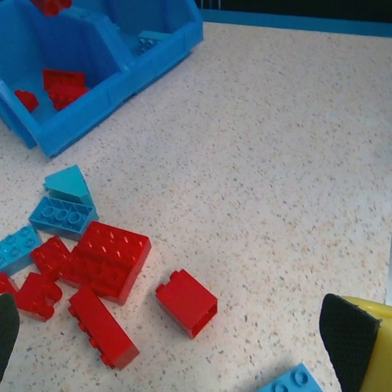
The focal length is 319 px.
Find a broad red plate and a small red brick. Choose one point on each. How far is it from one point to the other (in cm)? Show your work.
Broad red plate: at (108, 257), depth ≈ 28.9 cm
Small red brick: at (186, 303), depth ≈ 24.5 cm
Difference across the image ≈ 7.3 cm
Depth difference = 28.9 − 24.5 = 4.4 cm
Distance = √(difference across the image² + depth difference²) = √(7.3² + 4.4²) = 8.5 cm
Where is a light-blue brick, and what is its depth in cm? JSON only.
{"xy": [5, 252], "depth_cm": 30.9}
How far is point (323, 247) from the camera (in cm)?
28.9
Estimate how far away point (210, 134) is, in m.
0.399
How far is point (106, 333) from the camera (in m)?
0.239
